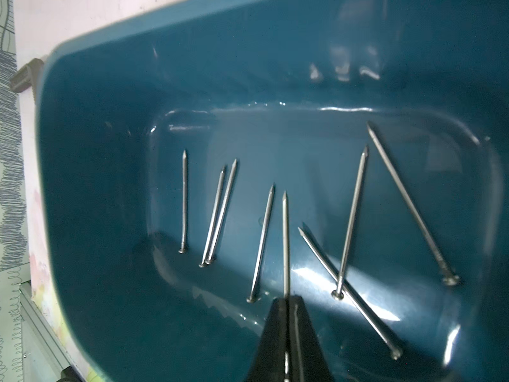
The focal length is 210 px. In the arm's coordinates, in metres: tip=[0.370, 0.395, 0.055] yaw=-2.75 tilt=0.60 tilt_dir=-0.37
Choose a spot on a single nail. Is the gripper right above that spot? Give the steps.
Single nail: pixel (285, 237)
Where the gripper would land: (311, 276)
Offset right in the image ≈ -0.015 m
Offset up in the image ≈ 0.020 m
Image right, in the arm's axes = (cos(yaw), sin(yaw)) = (cos(-2.75), sin(-2.75)) = (-0.924, -0.382)
Image up, in the arm's axes = (-sin(yaw), cos(yaw)) = (0.382, -0.924)
Move = offset right * image right + offset up * image up = -0.015 * (-0.924, -0.382) + 0.020 * (0.382, -0.924) = (0.022, -0.013) m
New position = tip + move = (0.370, 0.395) + (0.022, -0.013) = (0.392, 0.382) m
Length of the move = sqrt(0.022^2 + (-0.013)^2) = 0.026 m
Lined up (within 0.02 m)? 0.026 >= 0.02, so no
